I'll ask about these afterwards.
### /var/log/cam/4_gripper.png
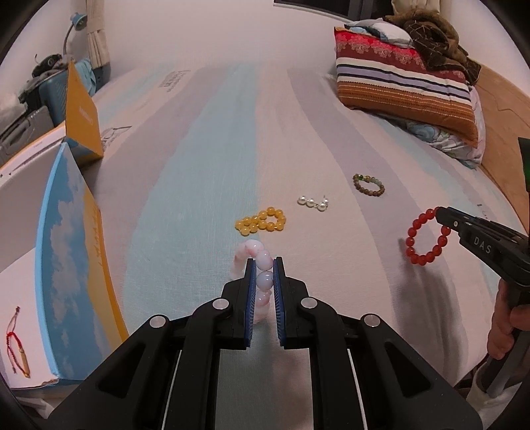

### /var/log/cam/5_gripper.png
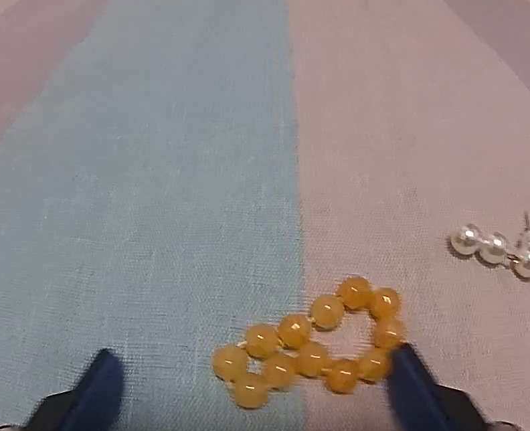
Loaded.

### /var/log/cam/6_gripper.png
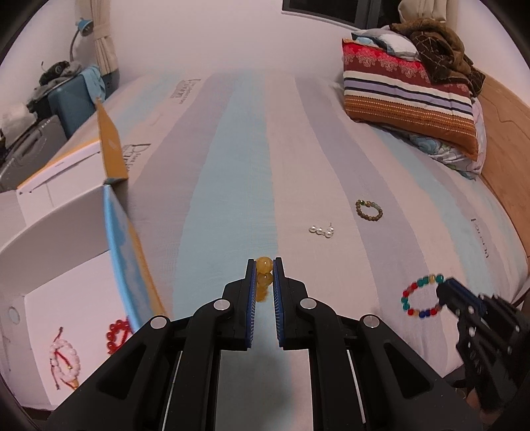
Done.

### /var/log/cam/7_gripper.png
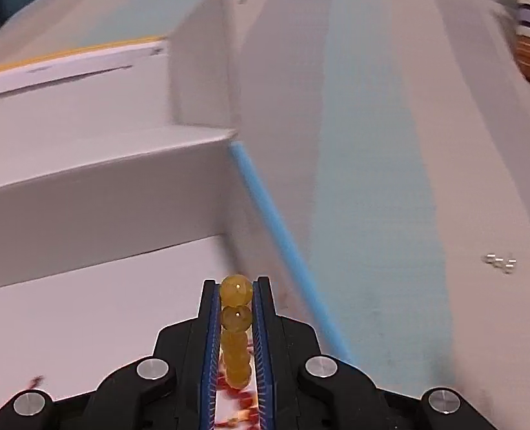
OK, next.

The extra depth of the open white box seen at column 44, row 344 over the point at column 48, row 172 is 0.040 metres.
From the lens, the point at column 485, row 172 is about 0.501 metres away.
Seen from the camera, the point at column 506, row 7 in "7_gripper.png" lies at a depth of 0.968 metres.
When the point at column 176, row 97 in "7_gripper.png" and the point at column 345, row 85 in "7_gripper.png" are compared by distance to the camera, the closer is the point at column 176, row 97 in "7_gripper.png".
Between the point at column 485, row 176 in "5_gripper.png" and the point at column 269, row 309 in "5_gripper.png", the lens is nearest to the point at column 269, row 309 in "5_gripper.png".
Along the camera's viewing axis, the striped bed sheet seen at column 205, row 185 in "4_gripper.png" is 0.273 metres out.
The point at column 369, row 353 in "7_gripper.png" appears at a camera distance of 0.317 metres.
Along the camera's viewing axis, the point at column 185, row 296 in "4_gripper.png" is 0.172 metres out.
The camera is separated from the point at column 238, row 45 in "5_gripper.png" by 0.234 metres.
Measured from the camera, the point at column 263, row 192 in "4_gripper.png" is 0.274 metres away.
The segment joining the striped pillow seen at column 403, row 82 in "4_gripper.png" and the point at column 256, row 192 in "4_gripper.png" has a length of 0.776 metres.
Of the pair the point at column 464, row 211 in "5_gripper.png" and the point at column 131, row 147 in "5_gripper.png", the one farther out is the point at column 131, row 147 in "5_gripper.png".
